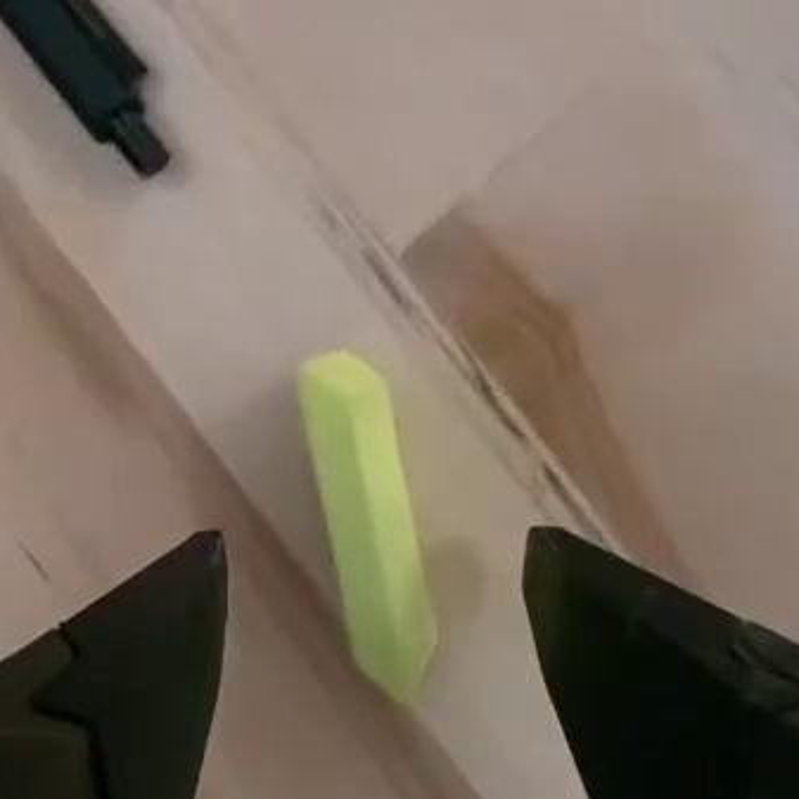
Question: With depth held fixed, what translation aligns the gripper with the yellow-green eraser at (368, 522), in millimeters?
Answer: Move 2 mm to the left and 3 mm up to align with the yellow-green eraser at (368, 522).

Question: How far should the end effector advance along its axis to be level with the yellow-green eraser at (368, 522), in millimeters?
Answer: 5 mm from the fingertips.

